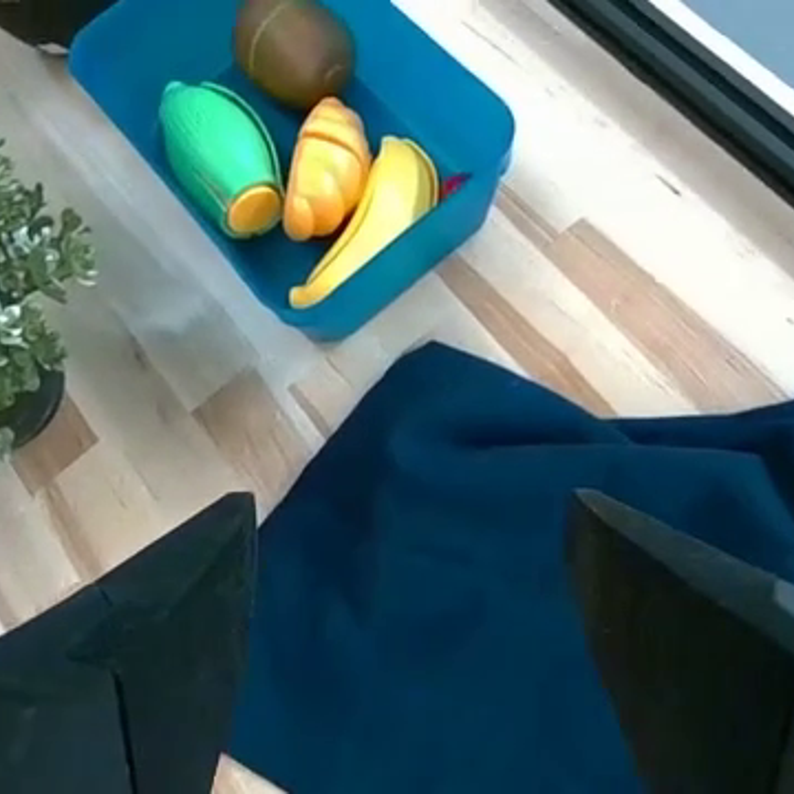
the on-screen vertical direction for getting the navy cloth near (422, 691) to the banana near (404, 184) is up
Compared with the jaws, the navy cloth near (422, 691) is further to the right in the image.
